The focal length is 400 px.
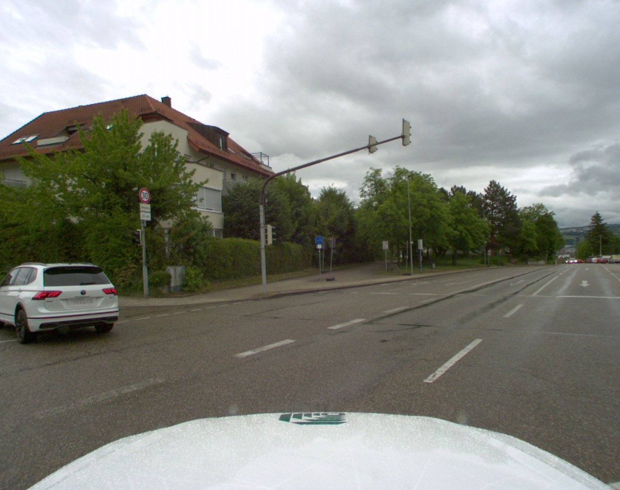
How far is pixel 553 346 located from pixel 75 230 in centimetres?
1915

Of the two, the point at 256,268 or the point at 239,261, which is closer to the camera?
the point at 239,261

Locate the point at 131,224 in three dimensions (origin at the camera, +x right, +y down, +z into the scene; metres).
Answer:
(-7.55, -0.85, 17.09)

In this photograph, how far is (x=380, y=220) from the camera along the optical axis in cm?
3760

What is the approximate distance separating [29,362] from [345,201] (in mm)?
43716

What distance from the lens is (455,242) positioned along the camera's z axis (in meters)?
55.0

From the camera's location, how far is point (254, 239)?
2700 cm

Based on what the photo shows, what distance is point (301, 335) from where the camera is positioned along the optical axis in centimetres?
812

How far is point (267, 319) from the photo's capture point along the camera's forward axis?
10758 mm

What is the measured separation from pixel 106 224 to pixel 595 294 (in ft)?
63.2

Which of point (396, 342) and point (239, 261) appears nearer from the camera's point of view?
point (396, 342)

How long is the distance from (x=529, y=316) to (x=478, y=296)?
547 cm

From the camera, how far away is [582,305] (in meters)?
11.6

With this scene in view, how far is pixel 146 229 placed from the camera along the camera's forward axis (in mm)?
15952

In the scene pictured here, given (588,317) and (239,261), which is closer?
(588,317)

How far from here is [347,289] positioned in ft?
69.1

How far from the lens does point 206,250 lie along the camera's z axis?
62.9 feet

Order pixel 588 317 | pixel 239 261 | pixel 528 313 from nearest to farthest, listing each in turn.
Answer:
pixel 588 317, pixel 528 313, pixel 239 261

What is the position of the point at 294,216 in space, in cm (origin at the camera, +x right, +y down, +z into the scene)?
(-140, -248, 3609)

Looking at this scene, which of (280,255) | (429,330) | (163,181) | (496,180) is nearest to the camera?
(429,330)

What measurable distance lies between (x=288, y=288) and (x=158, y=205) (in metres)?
7.40

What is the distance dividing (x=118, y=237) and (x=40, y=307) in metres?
9.95

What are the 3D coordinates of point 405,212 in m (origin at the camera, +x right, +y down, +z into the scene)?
(9.59, -3.22, 41.07)
